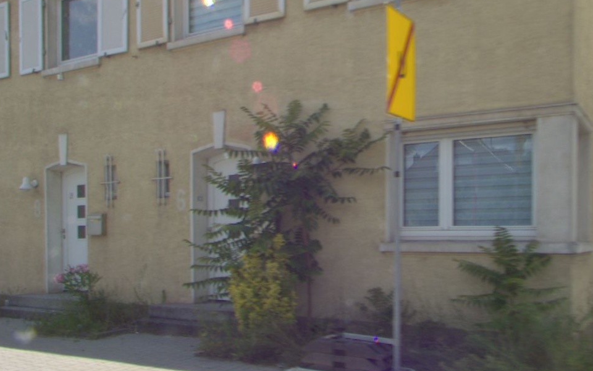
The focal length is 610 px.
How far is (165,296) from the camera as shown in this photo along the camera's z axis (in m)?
9.33

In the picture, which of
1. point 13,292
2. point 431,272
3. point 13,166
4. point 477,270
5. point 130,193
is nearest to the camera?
point 477,270

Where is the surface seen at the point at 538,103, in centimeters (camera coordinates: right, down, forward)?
(264, -85, 656)

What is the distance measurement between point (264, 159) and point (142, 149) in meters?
2.39

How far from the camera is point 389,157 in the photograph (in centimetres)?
747

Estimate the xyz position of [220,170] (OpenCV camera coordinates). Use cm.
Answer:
(-115, -20, 937)

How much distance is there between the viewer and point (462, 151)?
7266mm

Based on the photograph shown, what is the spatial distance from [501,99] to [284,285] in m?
3.19

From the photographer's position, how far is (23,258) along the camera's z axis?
11354mm

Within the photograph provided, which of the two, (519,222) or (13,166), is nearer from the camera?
(519,222)

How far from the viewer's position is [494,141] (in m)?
7.05

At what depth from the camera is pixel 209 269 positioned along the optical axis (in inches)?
365

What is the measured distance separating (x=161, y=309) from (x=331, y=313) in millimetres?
2616

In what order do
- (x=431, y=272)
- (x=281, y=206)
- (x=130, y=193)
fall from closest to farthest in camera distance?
(x=431, y=272) → (x=281, y=206) → (x=130, y=193)

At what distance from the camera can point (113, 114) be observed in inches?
402

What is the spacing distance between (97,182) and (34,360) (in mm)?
4151

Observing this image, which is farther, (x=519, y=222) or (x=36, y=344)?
(x=36, y=344)

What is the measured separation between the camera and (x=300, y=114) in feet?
25.6

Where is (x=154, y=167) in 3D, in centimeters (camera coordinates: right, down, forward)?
(-221, -25, 968)

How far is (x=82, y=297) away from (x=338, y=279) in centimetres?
380

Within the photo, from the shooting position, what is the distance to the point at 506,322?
18.2 feet

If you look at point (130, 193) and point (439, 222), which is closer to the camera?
point (439, 222)

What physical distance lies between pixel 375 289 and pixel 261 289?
145 cm
